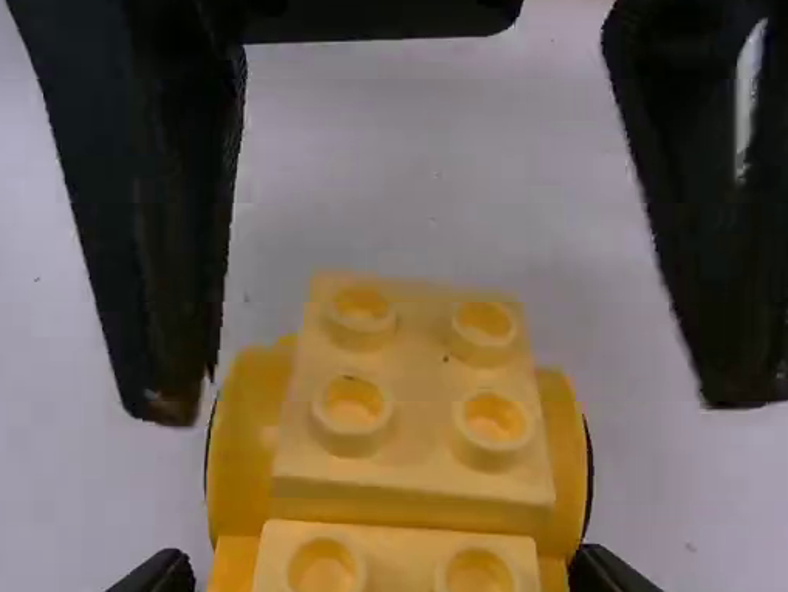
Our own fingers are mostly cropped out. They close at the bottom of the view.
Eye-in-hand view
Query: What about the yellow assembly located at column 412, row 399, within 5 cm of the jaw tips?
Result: Yes.
